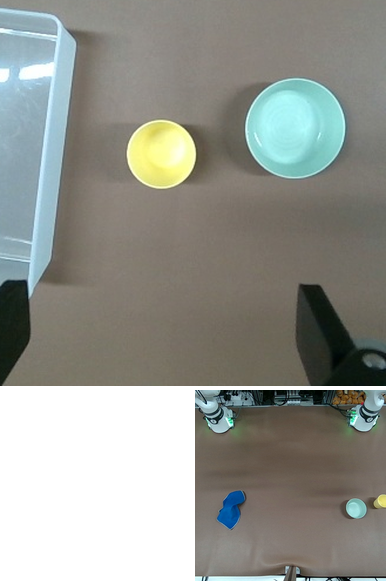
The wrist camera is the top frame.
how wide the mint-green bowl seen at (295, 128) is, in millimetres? 123 mm
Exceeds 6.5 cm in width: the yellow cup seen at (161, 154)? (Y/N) Y
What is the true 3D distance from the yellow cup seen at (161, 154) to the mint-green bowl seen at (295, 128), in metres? 0.18 m
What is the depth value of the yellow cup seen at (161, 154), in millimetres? 588 mm
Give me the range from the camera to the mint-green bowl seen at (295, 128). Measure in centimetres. 59 cm
